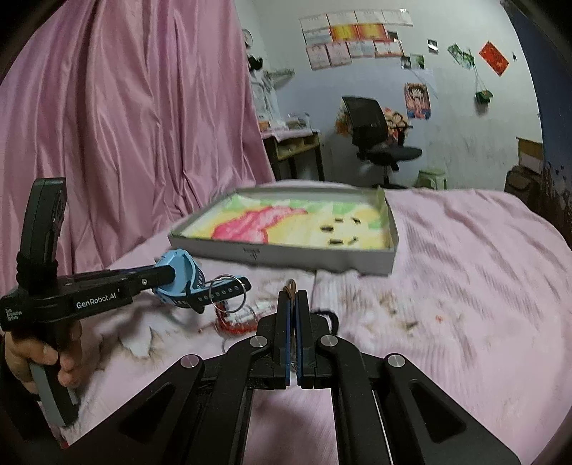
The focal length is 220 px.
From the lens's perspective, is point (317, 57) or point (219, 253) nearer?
point (219, 253)

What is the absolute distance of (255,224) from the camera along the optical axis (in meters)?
0.41

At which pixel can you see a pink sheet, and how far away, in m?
(465, 272), 0.208 m

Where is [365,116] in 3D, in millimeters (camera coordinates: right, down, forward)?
(653, -1052, 1554)

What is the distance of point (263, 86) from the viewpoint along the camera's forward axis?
5.561ft

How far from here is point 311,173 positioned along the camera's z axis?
222.6 centimetres

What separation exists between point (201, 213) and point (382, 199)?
14.25 inches

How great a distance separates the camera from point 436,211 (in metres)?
0.38

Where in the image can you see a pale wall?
(461, 118)

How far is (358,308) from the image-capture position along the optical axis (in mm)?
188

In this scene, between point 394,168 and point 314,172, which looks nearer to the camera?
point 394,168

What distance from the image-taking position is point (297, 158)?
2196 millimetres

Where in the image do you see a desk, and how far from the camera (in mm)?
[296,146], 1502 mm

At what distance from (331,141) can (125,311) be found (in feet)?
7.22

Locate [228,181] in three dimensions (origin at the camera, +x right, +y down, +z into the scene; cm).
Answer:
(-29.1, -29.2, 101.3)

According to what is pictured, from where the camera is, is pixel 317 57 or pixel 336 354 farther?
pixel 317 57

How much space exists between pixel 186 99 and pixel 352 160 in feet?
5.43

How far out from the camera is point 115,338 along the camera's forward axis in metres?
0.15

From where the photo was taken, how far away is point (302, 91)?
1840mm

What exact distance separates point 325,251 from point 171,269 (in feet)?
0.55
